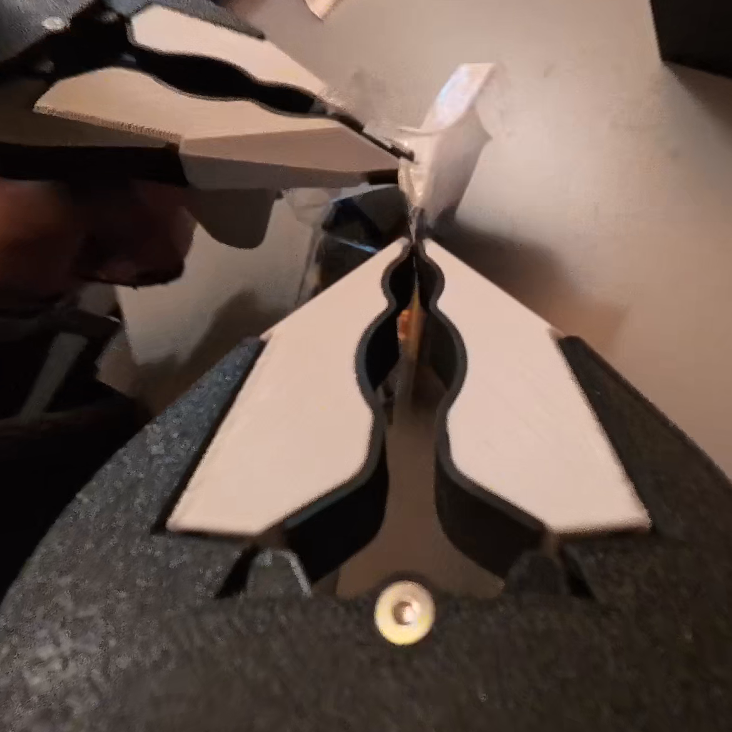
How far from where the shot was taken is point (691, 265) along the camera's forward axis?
147mm

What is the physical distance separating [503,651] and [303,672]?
0.063 ft

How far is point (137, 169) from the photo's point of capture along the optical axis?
141 mm

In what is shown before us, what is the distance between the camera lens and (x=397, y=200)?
0.579 feet

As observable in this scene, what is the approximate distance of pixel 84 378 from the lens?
0.484m

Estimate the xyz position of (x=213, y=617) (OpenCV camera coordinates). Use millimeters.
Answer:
(-15, 25, 58)

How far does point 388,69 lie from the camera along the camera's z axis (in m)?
0.259

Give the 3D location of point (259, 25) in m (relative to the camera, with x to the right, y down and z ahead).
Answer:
(-0.079, -0.260, 0.357)

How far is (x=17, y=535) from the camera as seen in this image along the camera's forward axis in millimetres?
211

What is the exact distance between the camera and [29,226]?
18.5 centimetres

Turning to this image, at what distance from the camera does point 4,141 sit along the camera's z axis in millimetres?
131

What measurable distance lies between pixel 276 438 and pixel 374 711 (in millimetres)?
39

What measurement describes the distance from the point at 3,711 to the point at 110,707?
1.3 cm

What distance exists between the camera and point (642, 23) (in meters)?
0.175

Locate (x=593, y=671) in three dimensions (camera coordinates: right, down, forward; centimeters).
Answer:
(2.2, 2.8, 5.1)
